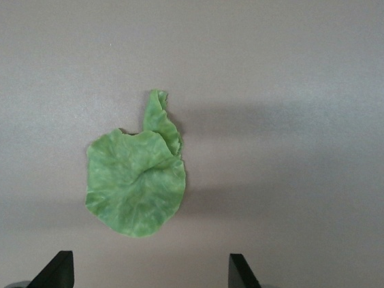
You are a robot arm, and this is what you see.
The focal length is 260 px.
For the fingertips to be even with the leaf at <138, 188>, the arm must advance 11.4 centimeters.
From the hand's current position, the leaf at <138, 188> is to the left.
